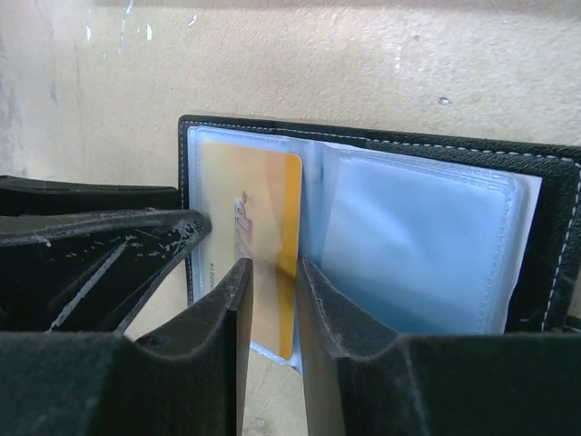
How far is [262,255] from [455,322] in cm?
7.8

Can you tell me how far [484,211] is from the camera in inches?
3.97

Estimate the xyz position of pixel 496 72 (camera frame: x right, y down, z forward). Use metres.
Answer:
(0.051, -0.036, 0.098)

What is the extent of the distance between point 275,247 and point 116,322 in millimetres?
71

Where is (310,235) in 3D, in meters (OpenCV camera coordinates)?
(0.007, 0.006, 0.142)

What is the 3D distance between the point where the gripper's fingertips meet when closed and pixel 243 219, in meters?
0.027

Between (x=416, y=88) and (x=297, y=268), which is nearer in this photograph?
(x=416, y=88)

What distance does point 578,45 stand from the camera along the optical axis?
0.087 metres

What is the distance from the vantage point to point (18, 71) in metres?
0.341

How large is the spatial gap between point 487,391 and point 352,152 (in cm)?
10.0

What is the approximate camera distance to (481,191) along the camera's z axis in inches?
3.96

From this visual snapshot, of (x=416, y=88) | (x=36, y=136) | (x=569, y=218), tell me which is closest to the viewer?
(x=569, y=218)

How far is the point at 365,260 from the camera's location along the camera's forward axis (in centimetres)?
12.7

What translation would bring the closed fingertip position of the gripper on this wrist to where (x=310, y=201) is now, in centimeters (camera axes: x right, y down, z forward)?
(1.3, -2.4, -1.0)

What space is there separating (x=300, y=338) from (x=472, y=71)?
0.321 feet

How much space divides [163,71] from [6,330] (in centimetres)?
13.1

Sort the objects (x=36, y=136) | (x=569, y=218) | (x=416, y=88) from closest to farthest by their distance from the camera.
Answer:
(x=569, y=218) → (x=416, y=88) → (x=36, y=136)

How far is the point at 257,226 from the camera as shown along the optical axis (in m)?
0.160

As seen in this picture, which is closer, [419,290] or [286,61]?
[419,290]

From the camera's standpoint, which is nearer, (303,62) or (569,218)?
(569,218)

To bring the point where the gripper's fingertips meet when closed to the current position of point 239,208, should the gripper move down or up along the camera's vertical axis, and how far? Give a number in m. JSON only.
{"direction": "up", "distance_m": 0.022}

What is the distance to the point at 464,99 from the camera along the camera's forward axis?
104mm

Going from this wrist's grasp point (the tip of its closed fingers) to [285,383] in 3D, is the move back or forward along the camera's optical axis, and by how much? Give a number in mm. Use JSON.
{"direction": "forward", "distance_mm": 33}

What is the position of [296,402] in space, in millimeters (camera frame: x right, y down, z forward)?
(3, 85, 180)

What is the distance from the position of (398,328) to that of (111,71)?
0.211 m

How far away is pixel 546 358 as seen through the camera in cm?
3.3

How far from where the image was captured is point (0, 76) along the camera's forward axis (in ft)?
1.256
